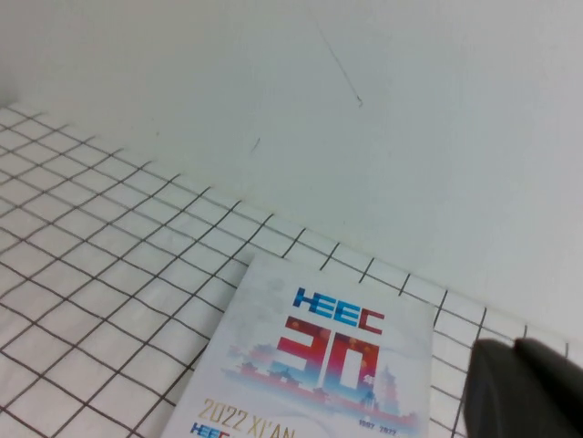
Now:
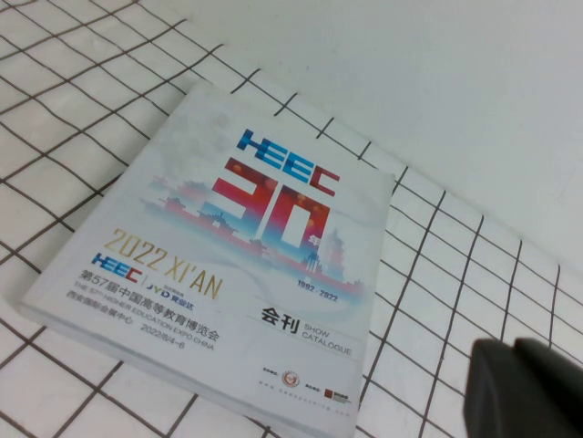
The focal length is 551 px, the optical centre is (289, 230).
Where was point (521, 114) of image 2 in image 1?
[534, 237]
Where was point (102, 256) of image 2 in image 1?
[198, 425]
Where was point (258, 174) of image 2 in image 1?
[313, 327]
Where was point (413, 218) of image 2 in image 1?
[458, 340]
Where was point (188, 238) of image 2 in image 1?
[262, 397]
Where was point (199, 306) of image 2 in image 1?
out of view
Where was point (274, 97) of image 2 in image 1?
[320, 250]
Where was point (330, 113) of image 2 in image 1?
[370, 255]
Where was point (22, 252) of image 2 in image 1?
[138, 430]
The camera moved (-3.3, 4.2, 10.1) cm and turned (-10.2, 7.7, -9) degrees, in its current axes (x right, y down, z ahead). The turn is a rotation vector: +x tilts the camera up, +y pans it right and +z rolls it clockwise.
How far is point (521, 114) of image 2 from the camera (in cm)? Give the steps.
Match in image 1: (534, 237)
Lens distortion: small
Without the rotation = (534, 237) rotated by (10.2, -7.7, 9) degrees = (455, 172)
Parallax in x = 455 - 521 = -66 px
Pixels from centre = 455 - 289 = 166 px
Depth = (focal length * move right - pixels from centre * move ahead) / parallax = (551 * (-3.3) - 166 * 10.1) / (-66) = (-1818.3 - 1676.6) / (-66) = -3494.9 / (-66) = 53.0 cm
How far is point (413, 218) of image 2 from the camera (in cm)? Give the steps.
Match in image 1: (458, 340)
Lens distortion: small
Without the rotation = (458, 340) rotated by (10.2, -7.7, 9) degrees = (366, 257)
Parallax in x = 366 - 413 = -47 px
Pixels from centre = 366 - 289 = 77 px
Depth = (focal length * move right - pixels from centre * move ahead) / parallax = (551 * (-3.3) - 77 * 10.1) / (-47) = (-1818.3 - 777.7) / (-47) = -2596 / (-47) = 55.2 cm
